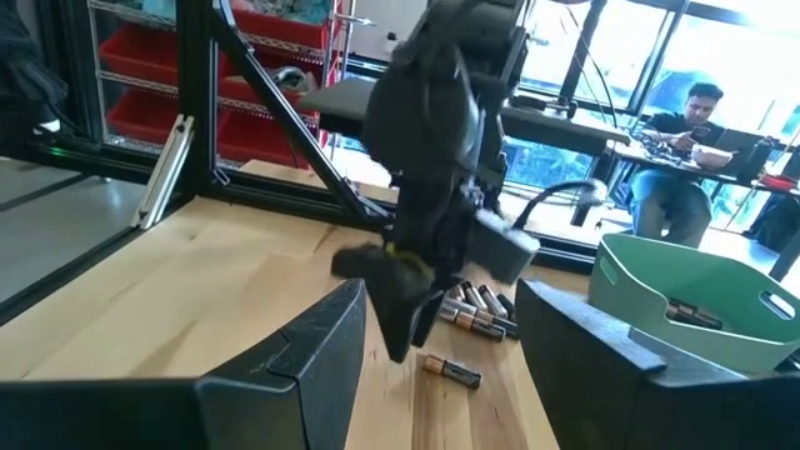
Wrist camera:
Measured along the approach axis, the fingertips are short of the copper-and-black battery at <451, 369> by 18.1 cm.
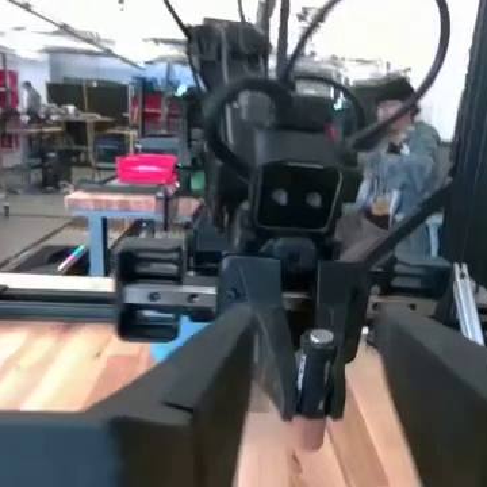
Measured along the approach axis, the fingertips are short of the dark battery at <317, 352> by 4.0 cm.
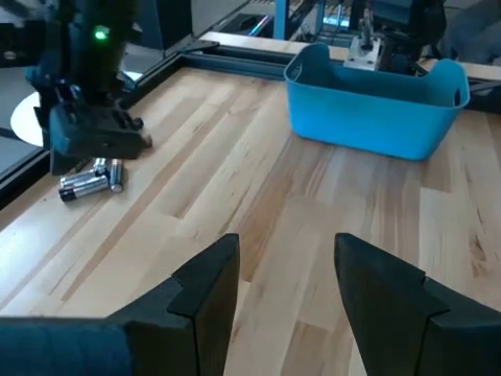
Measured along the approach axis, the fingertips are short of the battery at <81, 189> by 24.0 cm.
